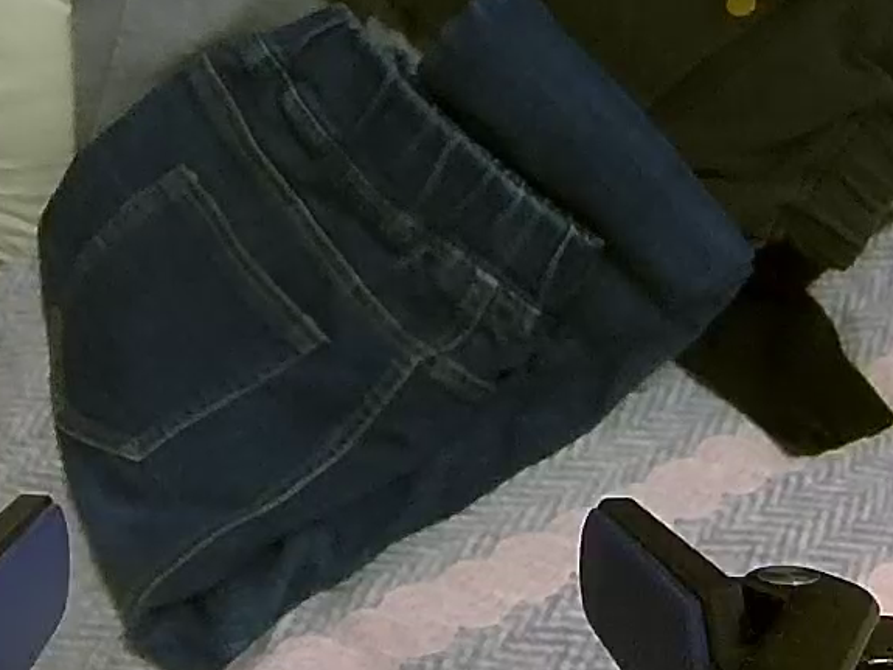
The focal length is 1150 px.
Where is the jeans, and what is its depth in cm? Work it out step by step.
Pixel: (340, 285)
Edges: (64, 460), (621, 90)
Size in pixels = √((621 - 64)² + (460 - 90)²) = 669 px
Physical size ≈ 32.2 cm
Depth = focal length × physical size / size in pixels = 1150 × 32.2 / 669 = 55.4 cm
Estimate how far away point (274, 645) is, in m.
0.48
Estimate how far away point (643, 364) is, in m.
0.53
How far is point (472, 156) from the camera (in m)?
0.55
